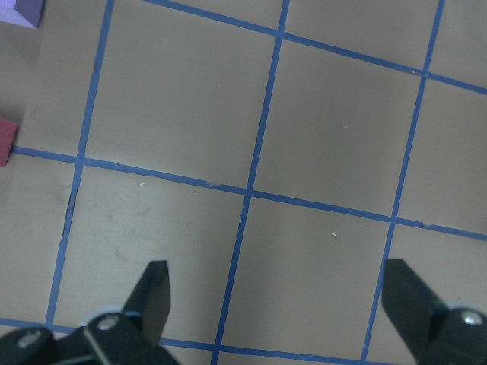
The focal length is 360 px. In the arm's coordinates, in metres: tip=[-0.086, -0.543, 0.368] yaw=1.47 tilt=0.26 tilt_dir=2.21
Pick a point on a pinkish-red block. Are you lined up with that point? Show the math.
Pinkish-red block: pixel (6, 140)
Spot straight below the gripper: (216, 199)
Gap right in the image ≈ -0.268 m
Gap up in the image ≈ 0.085 m
Image right, in the arm's axes = (cos(yaw), sin(yaw)) = (cos(1.47), sin(1.47)) = (0.101, 0.995)
Image up, in the arm's axes = (-sin(yaw), cos(yaw)) = (-0.995, 0.101)
Move = gap right * image right + gap up * image up = -0.268 * (0.101, 0.995) + 0.085 * (-0.995, 0.101) = (-0.112, -0.258) m
Target = tip + move = (-0.086, -0.543) + (-0.112, -0.258) = (-0.198, -0.801) m
Distance to move = sqrt((-0.112)^2 + (-0.258)^2) = 0.281 m
Lined up (within 0.02 m)? 0.281 >= 0.02, so no
